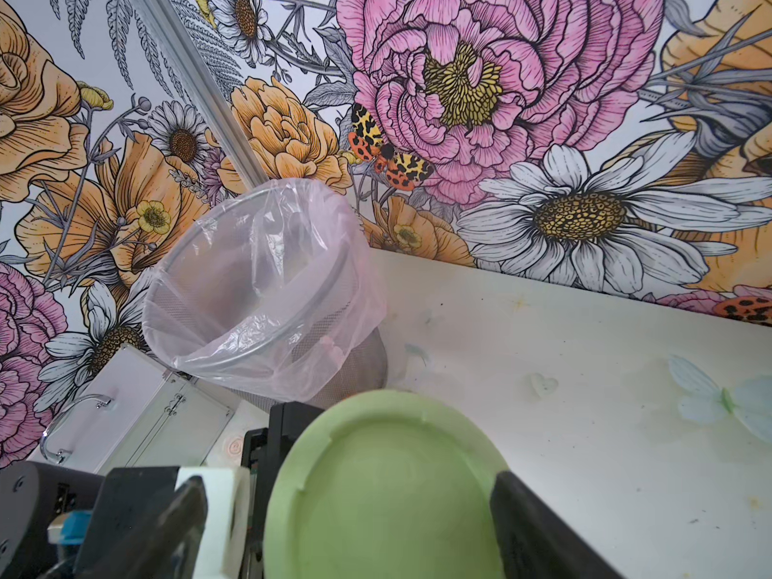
How much further along its pointing direction must the tool tip go to reach the level of the round light-green lid near (388, 489)? Use centimetres. Answer in JSON.
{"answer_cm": 0.5}
What up/down adjustment of the end effector, in its own frame, centers it on the round light-green lid near (388, 489)? Use centimetres. Answer in JSON. Use signs: + is up.
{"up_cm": -0.8}
can u tell if the round light-green lid near (388, 489) is left or right of gripper
Answer in JSON.
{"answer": "right"}
